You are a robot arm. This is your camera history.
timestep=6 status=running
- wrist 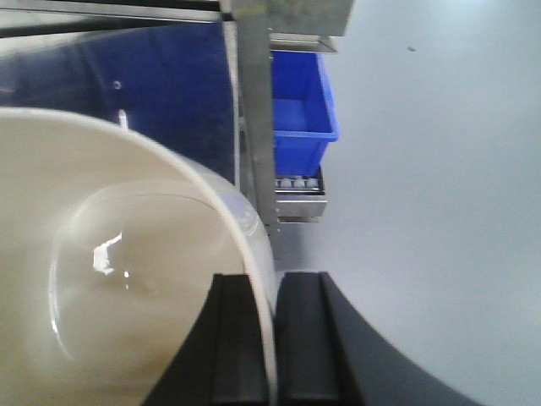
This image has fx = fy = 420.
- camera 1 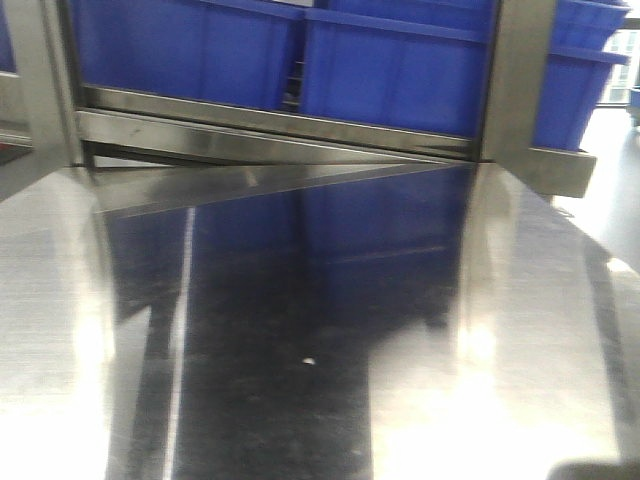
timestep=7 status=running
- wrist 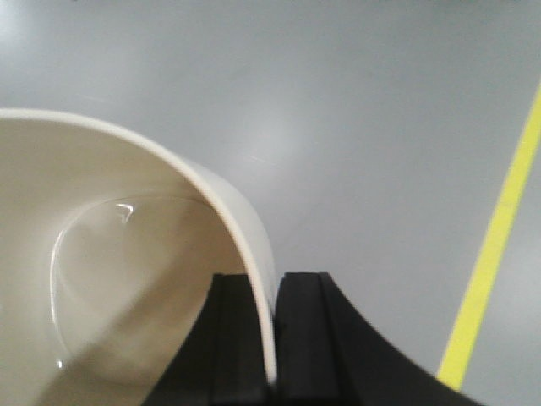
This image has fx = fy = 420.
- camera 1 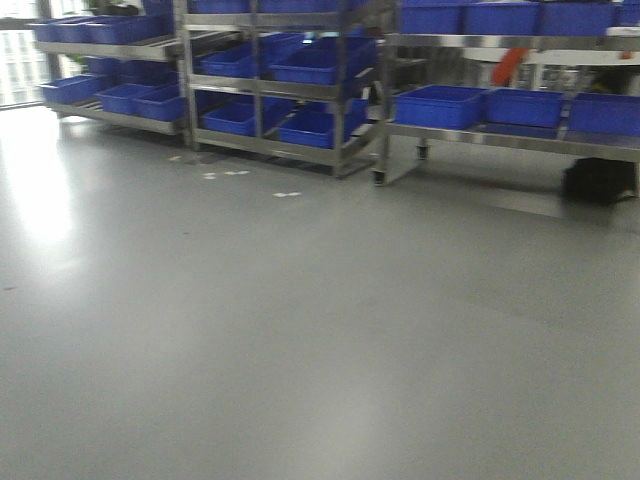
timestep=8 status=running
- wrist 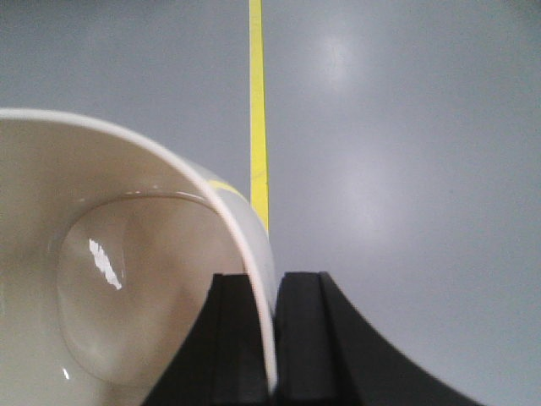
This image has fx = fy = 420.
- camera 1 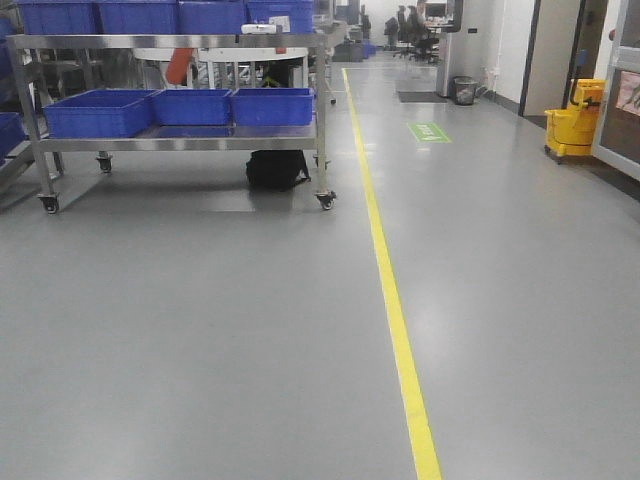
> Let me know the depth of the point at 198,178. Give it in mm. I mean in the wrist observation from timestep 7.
108 mm.
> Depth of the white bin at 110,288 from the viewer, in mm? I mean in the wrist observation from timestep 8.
187 mm.
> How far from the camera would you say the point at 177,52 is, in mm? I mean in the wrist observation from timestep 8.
1891 mm.
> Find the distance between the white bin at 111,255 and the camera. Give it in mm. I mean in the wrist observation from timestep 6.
182 mm.
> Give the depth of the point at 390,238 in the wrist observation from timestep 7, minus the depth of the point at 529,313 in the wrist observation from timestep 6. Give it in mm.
222 mm.
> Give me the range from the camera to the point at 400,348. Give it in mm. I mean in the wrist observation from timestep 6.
1011 mm.
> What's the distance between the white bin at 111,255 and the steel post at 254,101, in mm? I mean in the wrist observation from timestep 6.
502 mm.
